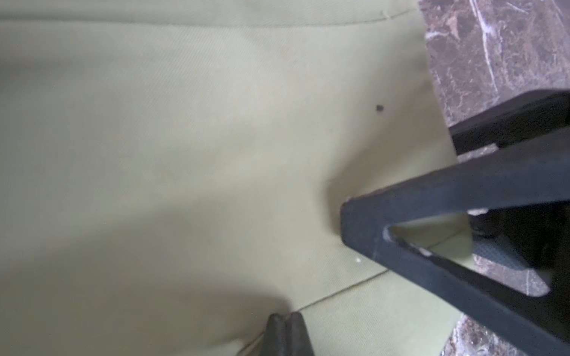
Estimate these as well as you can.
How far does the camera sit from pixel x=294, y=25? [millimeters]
about 98 millimeters
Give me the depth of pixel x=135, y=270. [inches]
about 3 inches
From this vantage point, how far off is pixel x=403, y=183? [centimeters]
about 8 centimeters
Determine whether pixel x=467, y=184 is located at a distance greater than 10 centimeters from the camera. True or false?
false
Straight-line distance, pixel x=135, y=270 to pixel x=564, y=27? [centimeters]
about 42 centimeters
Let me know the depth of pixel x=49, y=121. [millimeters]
about 68 millimeters
